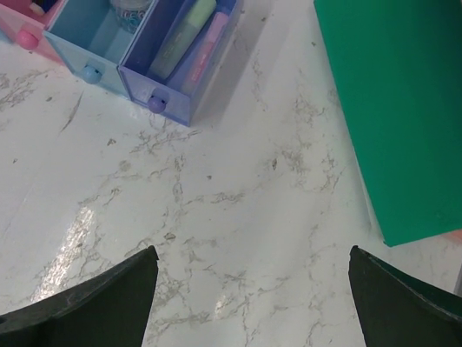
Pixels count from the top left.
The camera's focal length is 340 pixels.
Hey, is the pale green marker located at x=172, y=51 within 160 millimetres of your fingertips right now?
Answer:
no
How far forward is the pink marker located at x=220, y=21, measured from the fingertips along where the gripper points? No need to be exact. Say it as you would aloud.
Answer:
three hundred fifty-four millimetres
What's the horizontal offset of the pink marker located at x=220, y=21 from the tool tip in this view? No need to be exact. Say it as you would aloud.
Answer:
thirty-nine millimetres left
